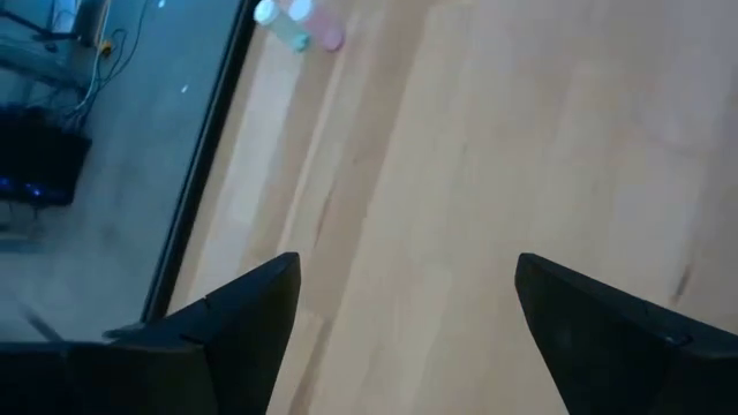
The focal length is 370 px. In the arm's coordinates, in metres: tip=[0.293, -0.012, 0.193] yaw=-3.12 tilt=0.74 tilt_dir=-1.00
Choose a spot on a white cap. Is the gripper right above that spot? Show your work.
White cap: pixel (265, 16)
Where the gripper would land: (501, 298)
Error right in the picture ≈ -0.196 m
Error up in the picture ≈ 0.282 m
Picture right, in the arm's axes = (cos(yaw), sin(yaw)) = (cos(-3.12), sin(-3.12)) = (-1.000, -0.022)
Picture up, in the arm's axes = (-sin(yaw), cos(yaw)) = (0.022, -1.000)
Move = error right · picture right + error up · picture up = -0.196 · (-1.000, -0.022) + 0.282 · (0.022, -1.000) = (0.202, -0.278) m
New position = tip + move = (0.293, -0.012) + (0.202, -0.278) = (0.495, -0.290) m
Distance to move = √(0.202² + (-0.278)²) = 0.344 m
Lined up (within 0.02 m)? 0.344 ≥ 0.02, so no
